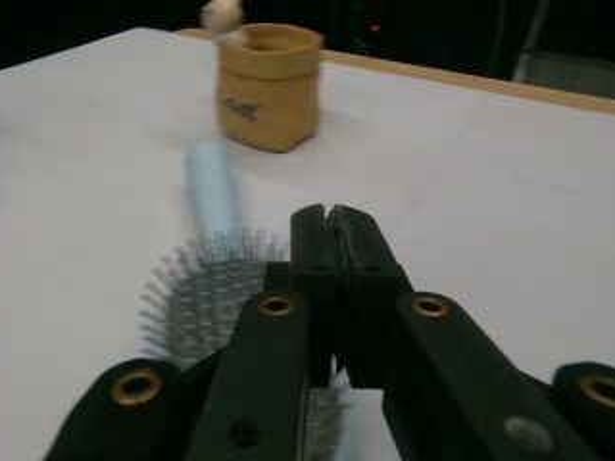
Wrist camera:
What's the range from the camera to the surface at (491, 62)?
~1.562 m.

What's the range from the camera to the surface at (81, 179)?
~0.296 m.

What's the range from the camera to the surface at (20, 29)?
~1.060 m.

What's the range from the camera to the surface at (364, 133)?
~0.351 m.

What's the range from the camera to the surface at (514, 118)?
~0.372 m.

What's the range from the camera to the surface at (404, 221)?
~0.258 m.

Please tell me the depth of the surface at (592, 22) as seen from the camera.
~1.379 m.

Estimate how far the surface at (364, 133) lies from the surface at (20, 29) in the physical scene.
~1.155 m.

